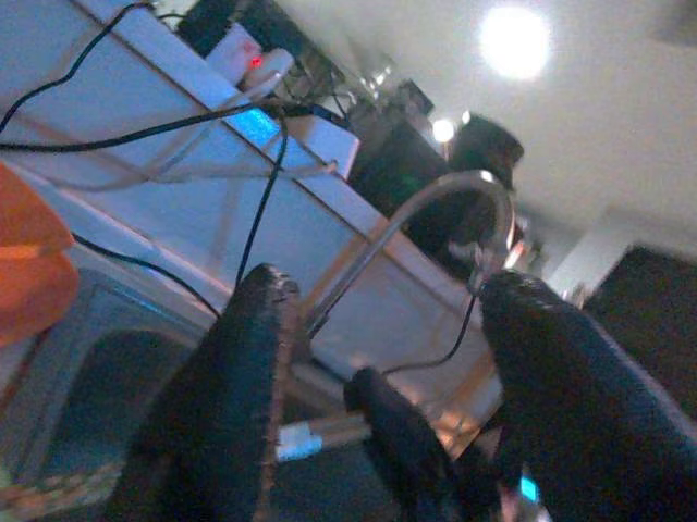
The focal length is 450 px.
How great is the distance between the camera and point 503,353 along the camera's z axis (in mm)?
88

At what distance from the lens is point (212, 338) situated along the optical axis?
0.073 meters

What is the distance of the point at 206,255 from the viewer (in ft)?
1.791

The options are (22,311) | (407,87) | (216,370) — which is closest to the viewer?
(216,370)

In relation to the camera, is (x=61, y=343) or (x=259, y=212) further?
(x=259, y=212)

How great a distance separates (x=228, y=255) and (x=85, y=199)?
16.4cm

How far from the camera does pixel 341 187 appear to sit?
21.44 inches

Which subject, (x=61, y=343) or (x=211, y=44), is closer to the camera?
(x=61, y=343)

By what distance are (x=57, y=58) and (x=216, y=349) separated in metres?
0.472

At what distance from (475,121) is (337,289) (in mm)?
403

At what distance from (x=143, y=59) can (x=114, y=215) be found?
171mm

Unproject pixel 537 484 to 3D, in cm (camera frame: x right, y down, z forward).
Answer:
(3.0, 3.6, 7.1)

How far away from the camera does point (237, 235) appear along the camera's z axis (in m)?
0.544

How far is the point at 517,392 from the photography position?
0.263 feet

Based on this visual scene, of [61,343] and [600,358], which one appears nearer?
[600,358]

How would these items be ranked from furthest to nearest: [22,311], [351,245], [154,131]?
[351,245], [154,131], [22,311]

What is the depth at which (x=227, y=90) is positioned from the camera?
1.534 feet

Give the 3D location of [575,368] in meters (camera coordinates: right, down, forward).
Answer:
(0.035, 0.017, 0.069)

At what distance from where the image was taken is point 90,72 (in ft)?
1.390

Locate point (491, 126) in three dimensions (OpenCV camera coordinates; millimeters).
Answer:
(235, -228, 739)

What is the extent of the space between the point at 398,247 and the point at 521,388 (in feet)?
1.733

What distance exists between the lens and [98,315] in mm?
382

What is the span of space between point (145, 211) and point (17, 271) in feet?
0.598
